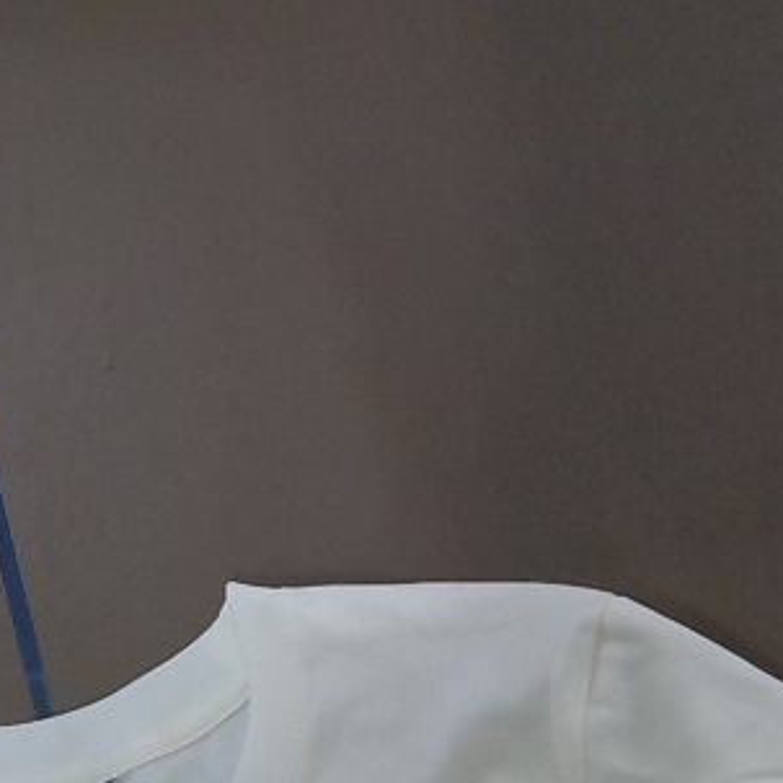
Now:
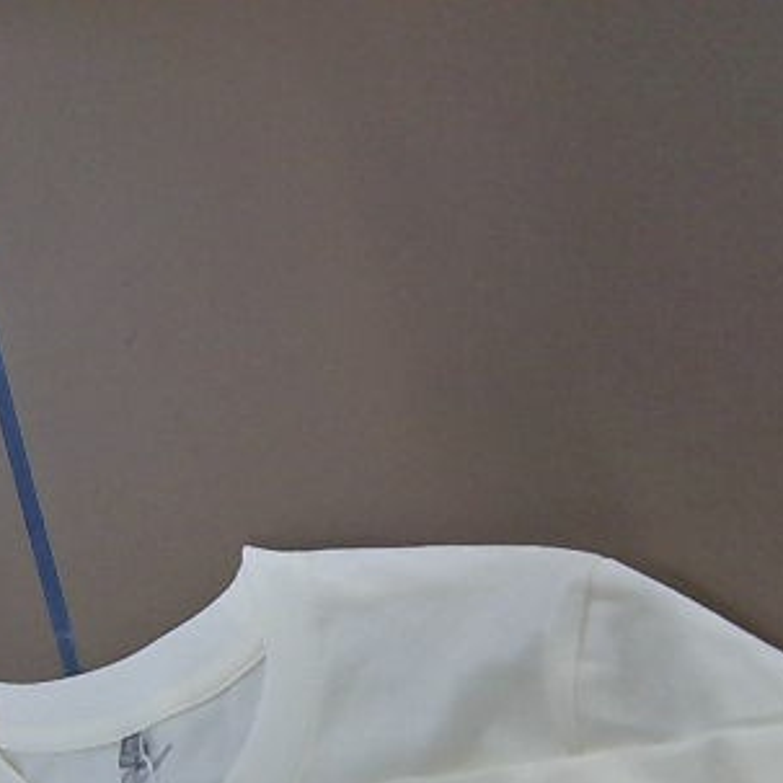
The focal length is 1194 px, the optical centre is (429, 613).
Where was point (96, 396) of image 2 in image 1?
[75, 423]
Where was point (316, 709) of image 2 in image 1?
[304, 756]
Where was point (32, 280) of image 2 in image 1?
[9, 301]
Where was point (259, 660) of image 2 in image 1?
[244, 703]
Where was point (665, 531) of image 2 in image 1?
[682, 567]
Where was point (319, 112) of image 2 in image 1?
[314, 126]
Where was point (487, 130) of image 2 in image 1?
[492, 144]
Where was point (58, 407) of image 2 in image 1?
[34, 434]
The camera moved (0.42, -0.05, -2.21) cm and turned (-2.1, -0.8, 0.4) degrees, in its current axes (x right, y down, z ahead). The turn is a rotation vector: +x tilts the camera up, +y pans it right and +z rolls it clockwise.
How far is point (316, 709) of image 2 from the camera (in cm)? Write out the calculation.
Same point in image 1: (304, 756)
Lens distortion: small
Corrected for the turn = (304, 756) rotated by (2.1, 0.8, -0.4) degrees = (322, 712)
Disparity in x = 322 − 316 = 6 px, too small to triangulate
Depth ≈ 37.3 cm
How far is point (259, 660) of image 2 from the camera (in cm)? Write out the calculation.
Same point in image 1: (244, 703)
Lens distortion: small
Corrected for the turn = (244, 703) rotated by (2.1, 0.8, -0.4) degrees = (262, 660)
Disparity in x = 262 − 259 = 3 px, too small to triangulate
Depth ≈ 38.4 cm
